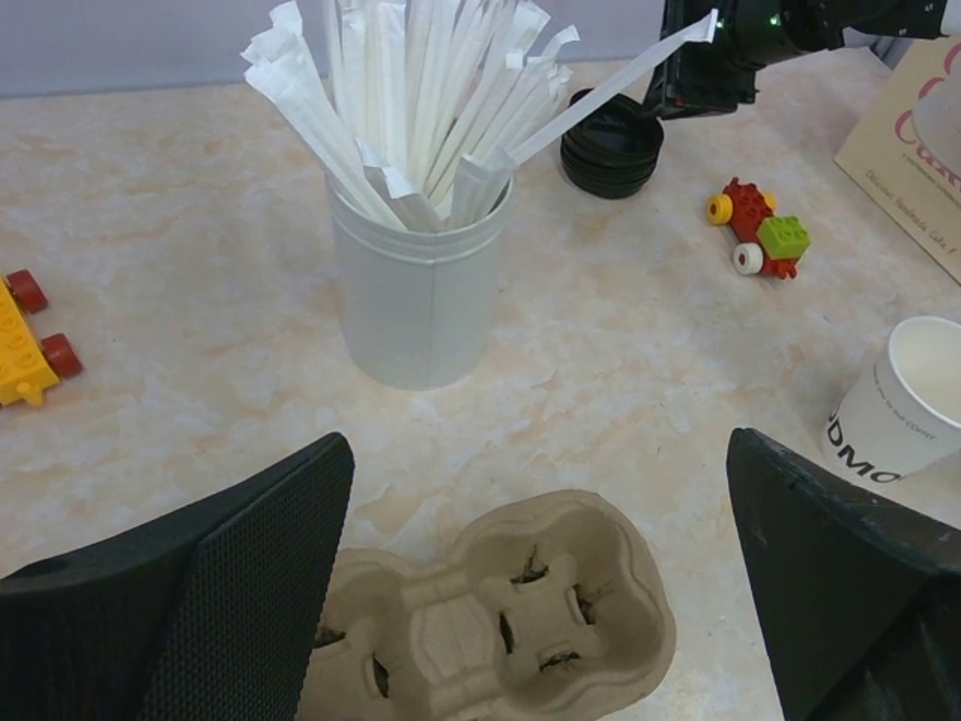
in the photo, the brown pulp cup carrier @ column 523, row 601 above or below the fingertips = below
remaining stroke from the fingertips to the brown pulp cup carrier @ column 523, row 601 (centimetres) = 4.4
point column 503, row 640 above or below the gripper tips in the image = below
